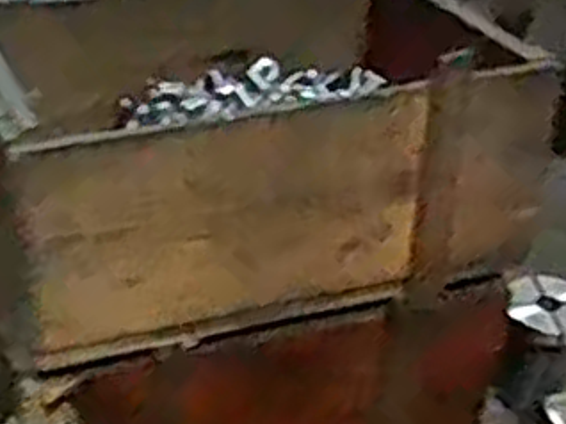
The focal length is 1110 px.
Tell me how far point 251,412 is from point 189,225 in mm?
186

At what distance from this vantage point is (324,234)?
709 mm

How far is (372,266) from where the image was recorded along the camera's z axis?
736mm

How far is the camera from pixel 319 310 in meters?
0.738

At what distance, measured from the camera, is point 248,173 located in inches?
26.06

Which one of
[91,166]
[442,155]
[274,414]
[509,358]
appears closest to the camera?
[91,166]

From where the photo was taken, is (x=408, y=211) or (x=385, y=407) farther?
(x=385, y=407)

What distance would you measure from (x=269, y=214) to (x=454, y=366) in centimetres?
26.4

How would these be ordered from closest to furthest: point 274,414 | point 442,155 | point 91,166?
point 91,166 → point 442,155 → point 274,414

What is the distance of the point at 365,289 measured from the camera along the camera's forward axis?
0.742 metres

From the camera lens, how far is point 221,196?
0.662 meters

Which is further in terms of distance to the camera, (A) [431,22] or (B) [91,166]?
(A) [431,22]

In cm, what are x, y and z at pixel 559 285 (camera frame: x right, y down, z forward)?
(22.4, 6.0, 91.5)

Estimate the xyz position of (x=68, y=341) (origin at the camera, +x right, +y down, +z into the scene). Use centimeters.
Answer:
(-12.8, 7.7, 65.5)

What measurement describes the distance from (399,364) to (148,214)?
27.6 centimetres

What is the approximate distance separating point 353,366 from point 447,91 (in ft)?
0.748

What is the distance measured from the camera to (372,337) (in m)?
0.812

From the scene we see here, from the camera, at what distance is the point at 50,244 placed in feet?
2.031

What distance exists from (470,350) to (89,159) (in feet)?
1.288

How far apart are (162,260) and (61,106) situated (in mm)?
232

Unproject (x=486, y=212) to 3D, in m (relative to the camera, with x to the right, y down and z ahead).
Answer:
(0.136, 0.001, 0.757)

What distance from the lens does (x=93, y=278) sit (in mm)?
636
